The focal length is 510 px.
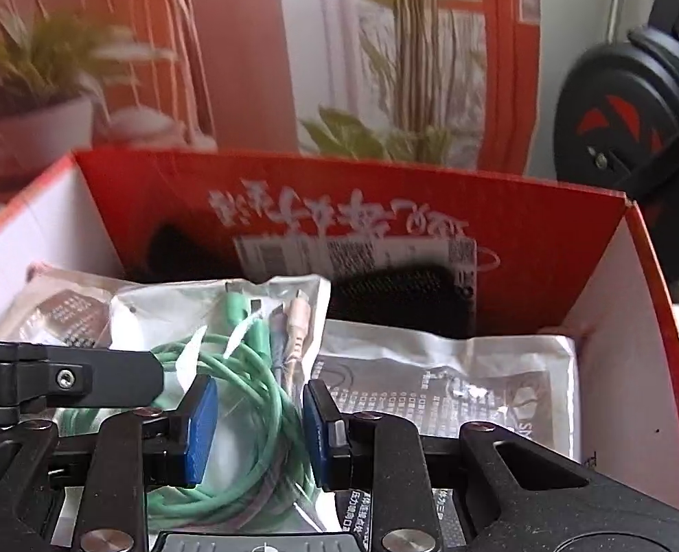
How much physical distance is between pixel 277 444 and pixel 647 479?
115 millimetres

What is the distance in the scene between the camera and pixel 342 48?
62.3 cm

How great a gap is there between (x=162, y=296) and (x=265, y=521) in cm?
9.6

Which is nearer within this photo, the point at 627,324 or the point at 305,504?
the point at 305,504

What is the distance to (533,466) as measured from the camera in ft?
0.265

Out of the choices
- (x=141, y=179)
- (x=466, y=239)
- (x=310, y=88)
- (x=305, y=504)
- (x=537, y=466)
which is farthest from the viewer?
(x=310, y=88)

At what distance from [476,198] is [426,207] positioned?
0.080 feet

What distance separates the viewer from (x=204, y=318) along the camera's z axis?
0.178 meters

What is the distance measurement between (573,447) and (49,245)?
0.277m

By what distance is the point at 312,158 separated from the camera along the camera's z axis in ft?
0.792

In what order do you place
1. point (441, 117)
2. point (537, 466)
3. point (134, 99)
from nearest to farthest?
point (537, 466) < point (134, 99) < point (441, 117)

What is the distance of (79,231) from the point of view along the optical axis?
0.277 meters

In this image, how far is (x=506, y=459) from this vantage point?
3.40 inches

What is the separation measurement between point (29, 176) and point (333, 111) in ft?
1.419

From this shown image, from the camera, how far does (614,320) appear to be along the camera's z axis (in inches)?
7.45

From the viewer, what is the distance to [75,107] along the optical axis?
1.877 ft

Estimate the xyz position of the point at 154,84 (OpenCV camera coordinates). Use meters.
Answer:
(-0.230, -0.246, 0.591)

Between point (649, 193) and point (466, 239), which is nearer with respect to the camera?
point (466, 239)

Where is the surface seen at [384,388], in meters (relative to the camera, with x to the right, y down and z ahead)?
(0.019, 0.045, 0.205)

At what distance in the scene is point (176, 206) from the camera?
0.277 metres

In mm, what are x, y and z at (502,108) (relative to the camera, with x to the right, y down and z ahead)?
(257, -252, 730)

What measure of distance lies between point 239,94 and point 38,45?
27.2 cm

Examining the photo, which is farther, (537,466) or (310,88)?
(310,88)
